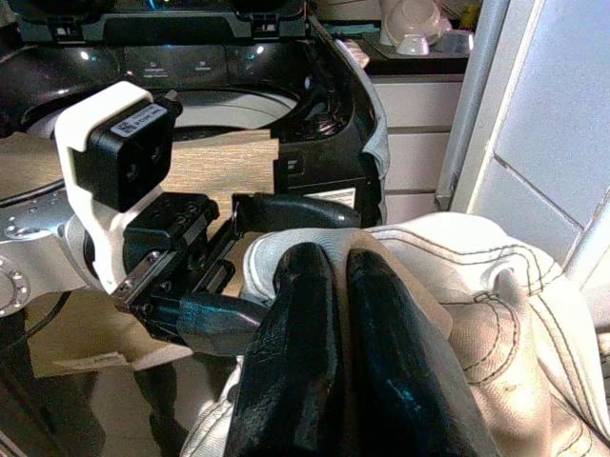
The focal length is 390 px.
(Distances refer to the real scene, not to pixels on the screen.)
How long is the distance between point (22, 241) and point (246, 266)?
0.134m

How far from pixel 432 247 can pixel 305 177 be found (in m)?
0.287

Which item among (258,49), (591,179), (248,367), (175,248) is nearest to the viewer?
(248,367)

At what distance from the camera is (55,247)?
8.30 inches

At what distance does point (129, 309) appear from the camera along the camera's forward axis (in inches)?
6.35

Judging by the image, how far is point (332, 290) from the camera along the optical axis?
77mm

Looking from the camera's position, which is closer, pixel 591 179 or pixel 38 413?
pixel 591 179

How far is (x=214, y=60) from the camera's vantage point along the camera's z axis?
27.87 inches

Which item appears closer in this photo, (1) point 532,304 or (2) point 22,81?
(1) point 532,304

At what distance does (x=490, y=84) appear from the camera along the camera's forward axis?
0.327 m

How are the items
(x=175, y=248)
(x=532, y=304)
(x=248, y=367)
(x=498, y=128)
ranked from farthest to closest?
(x=498, y=128) > (x=175, y=248) > (x=532, y=304) > (x=248, y=367)

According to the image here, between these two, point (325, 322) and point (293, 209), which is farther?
point (293, 209)

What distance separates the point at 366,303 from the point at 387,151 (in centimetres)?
39.5

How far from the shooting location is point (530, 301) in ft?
0.452

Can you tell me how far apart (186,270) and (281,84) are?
57.9 centimetres

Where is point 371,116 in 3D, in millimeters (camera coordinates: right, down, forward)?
(80, -124, 441)

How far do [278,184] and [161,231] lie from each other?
259mm

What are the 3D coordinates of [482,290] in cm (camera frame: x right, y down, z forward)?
(6.7, 2.5, 14.2)

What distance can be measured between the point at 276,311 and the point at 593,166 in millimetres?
267

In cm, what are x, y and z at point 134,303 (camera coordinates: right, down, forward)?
(-7.0, 3.3, 16.1)

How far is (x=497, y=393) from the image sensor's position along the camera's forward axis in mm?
106

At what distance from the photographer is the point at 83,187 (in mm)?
163

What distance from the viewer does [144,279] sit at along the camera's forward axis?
0.552ft
